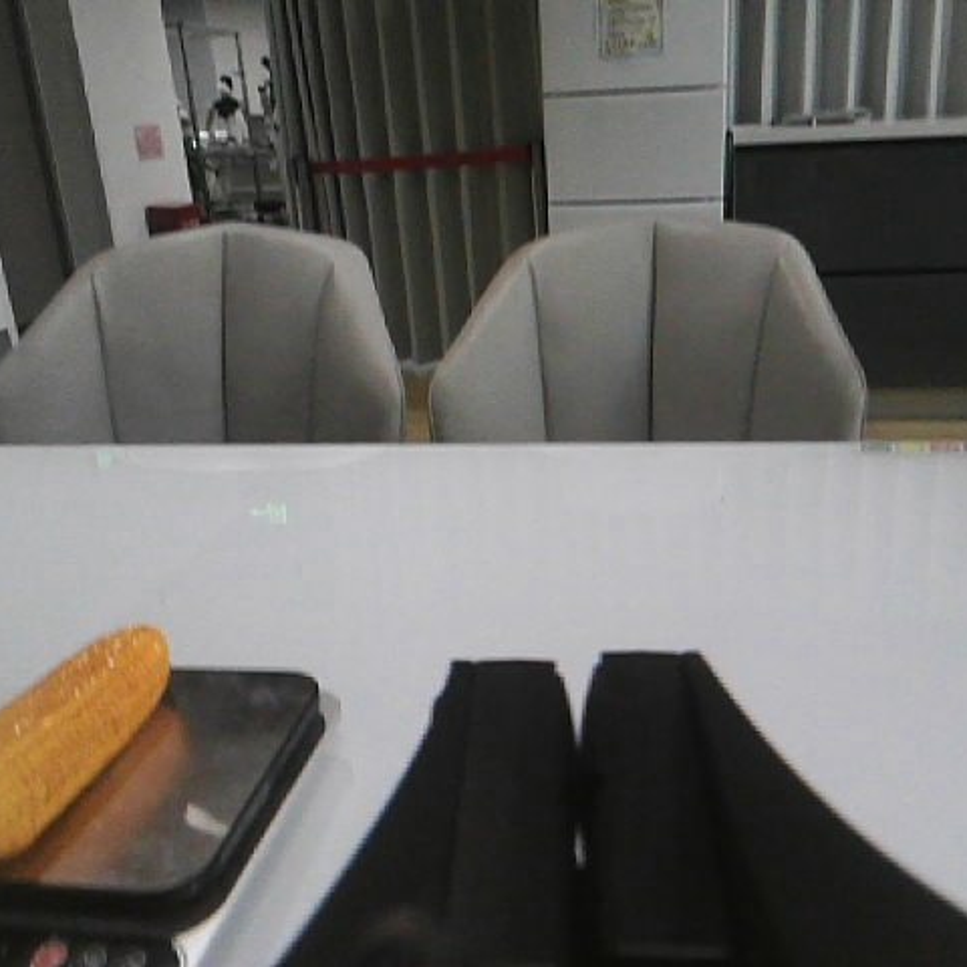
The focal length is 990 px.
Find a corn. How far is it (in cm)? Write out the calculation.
Position in the image: (17, 770)
Edges: (5, 705), (85, 785)
Size in the image = sqrt((85 - 5)^2 + (785 - 705)^2) = 113 px
Physical size: about 4.4 cm
Depth = focal length * physical size / size in the image = 990 * 4.4 / 113 = 38.5 cm
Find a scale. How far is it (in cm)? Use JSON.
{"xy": [146, 855], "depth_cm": 36.9}
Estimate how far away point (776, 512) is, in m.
0.744
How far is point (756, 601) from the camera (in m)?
0.613
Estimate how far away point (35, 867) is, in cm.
36.6
